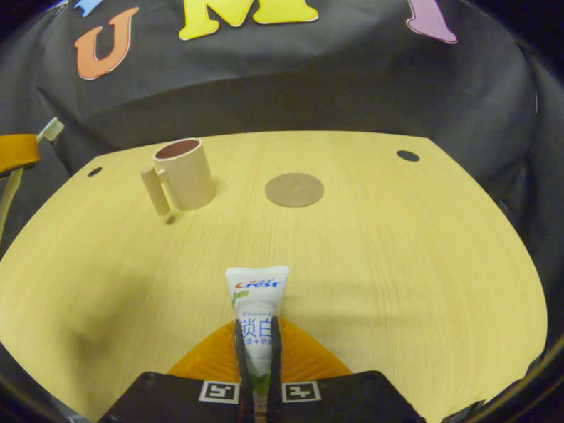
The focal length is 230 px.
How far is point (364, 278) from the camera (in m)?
0.224
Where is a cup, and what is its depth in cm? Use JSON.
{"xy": [185, 174], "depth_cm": 30.1}
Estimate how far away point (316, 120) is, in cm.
50.5
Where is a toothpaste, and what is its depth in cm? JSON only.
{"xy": [257, 300], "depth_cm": 14.6}
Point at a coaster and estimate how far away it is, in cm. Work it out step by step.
Location: (293, 190)
Edges: (265, 190), (324, 190)
Apparent size = 324 - 265 = 59 px
Actual size ≈ 9.4 cm
Distance = focal length · actual size / apparent size = 230 · 9.4 / 59 = 36.6 cm
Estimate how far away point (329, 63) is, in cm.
37.2
